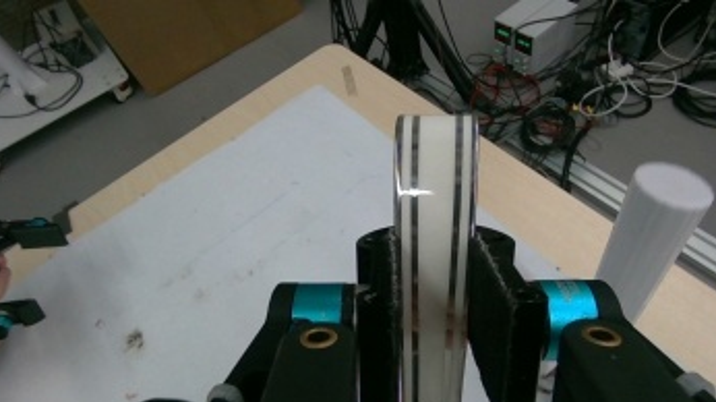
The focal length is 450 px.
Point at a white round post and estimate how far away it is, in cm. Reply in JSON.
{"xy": [657, 235], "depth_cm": 12.3}
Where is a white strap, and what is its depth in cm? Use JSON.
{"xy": [435, 270], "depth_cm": 9.1}
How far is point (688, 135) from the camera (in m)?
1.220
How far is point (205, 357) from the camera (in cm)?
41.0
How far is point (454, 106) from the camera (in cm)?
145.9
